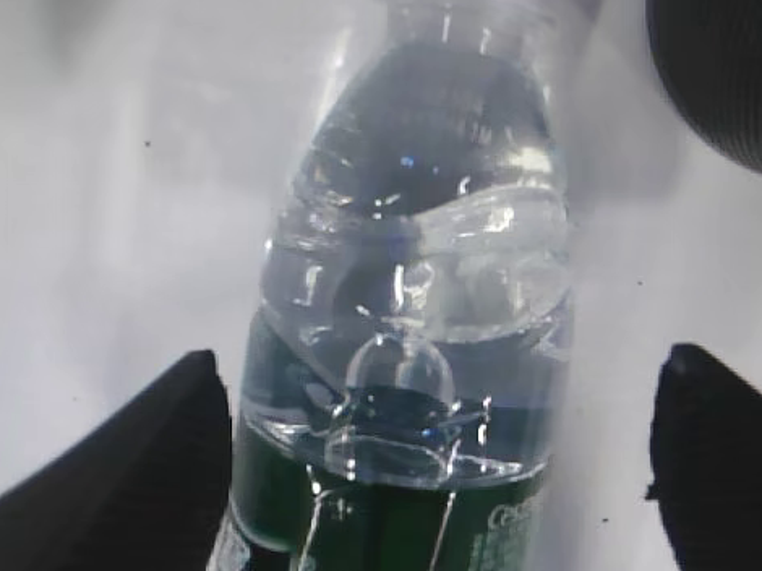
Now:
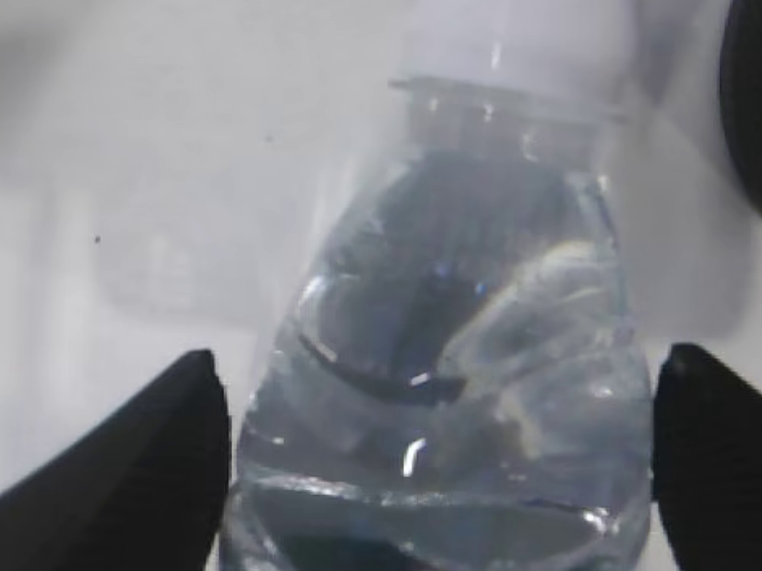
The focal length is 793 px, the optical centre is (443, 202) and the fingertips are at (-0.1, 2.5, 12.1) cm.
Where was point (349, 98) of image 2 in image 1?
[340, 7]
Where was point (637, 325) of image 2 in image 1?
[573, 191]
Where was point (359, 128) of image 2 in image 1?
[348, 33]
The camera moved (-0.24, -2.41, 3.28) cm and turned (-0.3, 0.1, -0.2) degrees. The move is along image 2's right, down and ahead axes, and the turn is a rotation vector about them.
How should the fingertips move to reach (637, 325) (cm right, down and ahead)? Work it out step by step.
Match in image 1: (573, 191)
Lens distortion: small
With the camera's turn undone = (573, 191) rotated by (0.3, -0.1, 0.2) degrees = (572, 187)
Parallax in y = 187 - 325 = -138 px
Pixels from centre = 187 - 202 = -15 px
Depth = (focal length · move down - pixels from centre · move ahead) / parallax = (793 · (-2.41) - (-15) · 3.28) / (-138) = (-1911.13 - (-49.2)) / (-138) = -1861.93 / (-138) = 13.5 cm
Right of the camera = (x - centre x) · depth / focal length = (637 - 443) · 13.5 / 793 = 3.3 cm
Down from the camera = (y - centre y) · depth / focal length = (325 - 202) · 13.5 / 793 = 2.1 cm
From the fingertips = (right, down, depth) - fingertips = (3.3, 2.1, 13.5) - (-0.1, 2.5, 12.1) = (3.4, -0.4, 1.4) cm
Is that point where the fingertips would close? maybe
